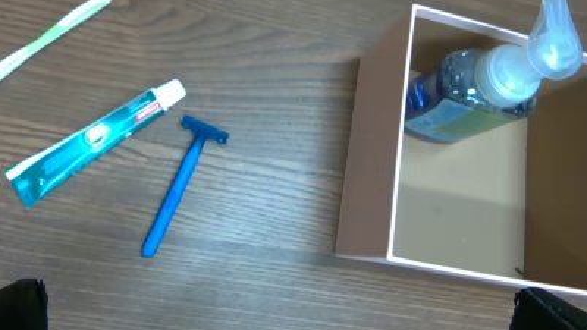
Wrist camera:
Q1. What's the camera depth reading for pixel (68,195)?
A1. 362 millimetres

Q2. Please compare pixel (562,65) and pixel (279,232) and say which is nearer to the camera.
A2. pixel (562,65)

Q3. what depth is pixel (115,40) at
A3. 391 millimetres

